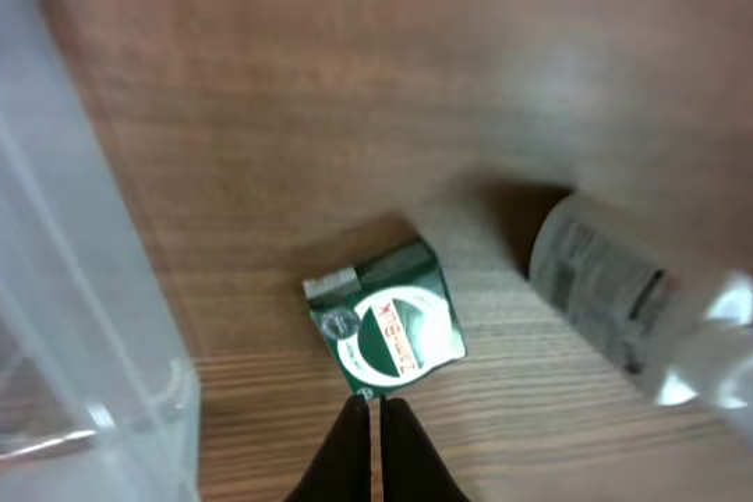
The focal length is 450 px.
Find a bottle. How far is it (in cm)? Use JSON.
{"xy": [661, 311], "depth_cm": 16.7}
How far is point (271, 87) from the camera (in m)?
0.175
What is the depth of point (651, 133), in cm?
23.4
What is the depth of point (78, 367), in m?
0.205
